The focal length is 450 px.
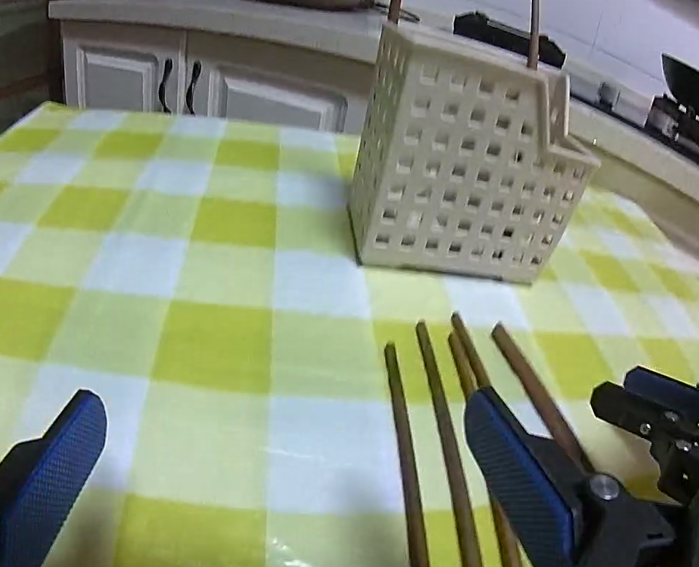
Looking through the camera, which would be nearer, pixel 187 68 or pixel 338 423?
pixel 338 423

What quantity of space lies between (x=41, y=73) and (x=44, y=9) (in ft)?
0.614

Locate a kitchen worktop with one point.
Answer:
(214,9)

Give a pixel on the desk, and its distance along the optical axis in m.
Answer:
(10,257), 0.224 m

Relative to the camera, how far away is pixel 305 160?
0.406 meters

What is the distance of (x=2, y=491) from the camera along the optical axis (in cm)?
6.1

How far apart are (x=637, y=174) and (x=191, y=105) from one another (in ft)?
2.503

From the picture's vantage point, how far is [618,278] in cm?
37.5

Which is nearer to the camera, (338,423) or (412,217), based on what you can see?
(338,423)

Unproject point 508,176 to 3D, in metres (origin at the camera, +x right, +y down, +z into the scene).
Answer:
(0.099, -0.064, 0.261)

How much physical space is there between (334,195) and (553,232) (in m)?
0.175

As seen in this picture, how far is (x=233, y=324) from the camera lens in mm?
232

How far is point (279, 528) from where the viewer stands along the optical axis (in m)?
0.155

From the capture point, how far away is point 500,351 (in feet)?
0.860

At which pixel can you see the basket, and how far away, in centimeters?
(470, 170), 25.4 centimeters

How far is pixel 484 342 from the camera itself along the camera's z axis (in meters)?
0.266

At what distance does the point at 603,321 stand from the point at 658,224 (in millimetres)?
393

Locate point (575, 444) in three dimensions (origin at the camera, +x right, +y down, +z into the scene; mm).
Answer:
(126, 88, 214)

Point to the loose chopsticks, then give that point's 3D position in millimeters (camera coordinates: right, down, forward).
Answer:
(449, 447), at (49, 76, 199)

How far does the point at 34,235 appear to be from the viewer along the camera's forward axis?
246mm
